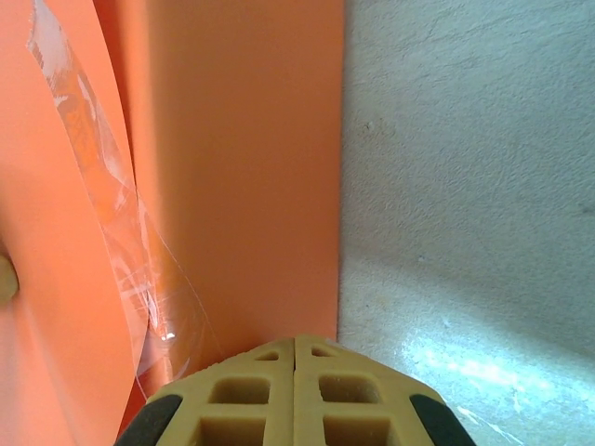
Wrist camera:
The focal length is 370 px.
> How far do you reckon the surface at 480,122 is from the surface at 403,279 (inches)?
Best guess: 2.0in.
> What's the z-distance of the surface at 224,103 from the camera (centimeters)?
Roughly 7.8cm from the viewpoint.
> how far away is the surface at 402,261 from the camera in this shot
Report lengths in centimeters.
Roughly 11.4cm from the viewpoint.
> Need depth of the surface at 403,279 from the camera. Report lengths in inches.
It's about 4.5in away.
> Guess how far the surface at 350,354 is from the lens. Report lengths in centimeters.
Roughly 8.0cm from the viewpoint.
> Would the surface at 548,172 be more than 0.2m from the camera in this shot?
No.
